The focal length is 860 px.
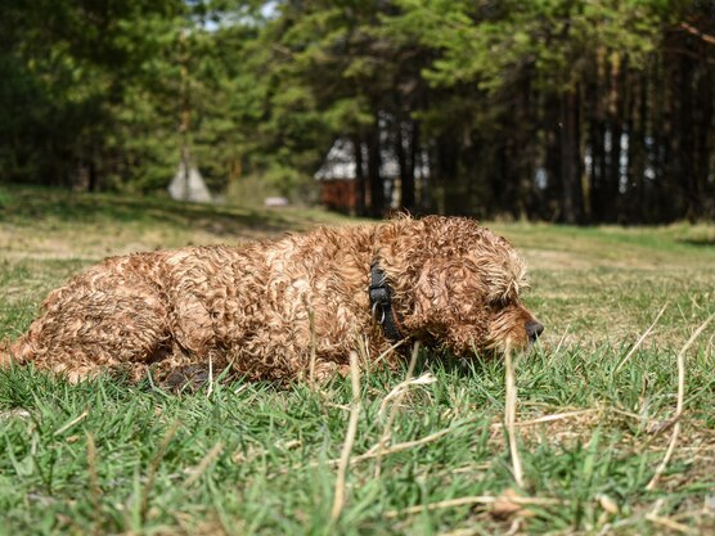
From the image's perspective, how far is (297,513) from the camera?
8.28 feet

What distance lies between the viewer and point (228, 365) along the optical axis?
4.34m

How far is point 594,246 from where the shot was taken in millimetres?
19882

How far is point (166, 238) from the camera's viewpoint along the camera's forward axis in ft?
55.0

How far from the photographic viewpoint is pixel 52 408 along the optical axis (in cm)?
375

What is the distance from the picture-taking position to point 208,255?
4.72 meters

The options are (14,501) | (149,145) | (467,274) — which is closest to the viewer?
(14,501)

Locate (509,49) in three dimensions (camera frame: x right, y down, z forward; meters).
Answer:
(4.21, -6.04, 23.83)

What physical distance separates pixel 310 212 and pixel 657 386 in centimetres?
2703

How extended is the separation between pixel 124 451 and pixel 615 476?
1.75m

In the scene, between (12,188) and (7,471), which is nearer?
(7,471)

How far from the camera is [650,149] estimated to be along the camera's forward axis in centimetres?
3098

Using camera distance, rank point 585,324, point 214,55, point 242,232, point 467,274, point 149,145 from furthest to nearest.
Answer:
1. point 149,145
2. point 214,55
3. point 242,232
4. point 585,324
5. point 467,274

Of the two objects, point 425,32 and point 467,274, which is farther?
point 425,32

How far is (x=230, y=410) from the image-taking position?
12.0 ft

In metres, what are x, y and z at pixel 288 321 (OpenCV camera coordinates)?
(-0.35, 0.28, 4.43)

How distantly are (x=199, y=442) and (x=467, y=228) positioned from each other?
1.92 metres

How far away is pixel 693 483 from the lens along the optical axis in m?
2.75

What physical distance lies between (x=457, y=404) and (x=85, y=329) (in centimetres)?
213

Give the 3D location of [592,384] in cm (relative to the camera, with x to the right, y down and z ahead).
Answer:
(103, 52, 380)

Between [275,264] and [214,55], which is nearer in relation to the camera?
[275,264]

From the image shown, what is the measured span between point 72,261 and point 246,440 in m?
9.50

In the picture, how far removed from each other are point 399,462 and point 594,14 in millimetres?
20444
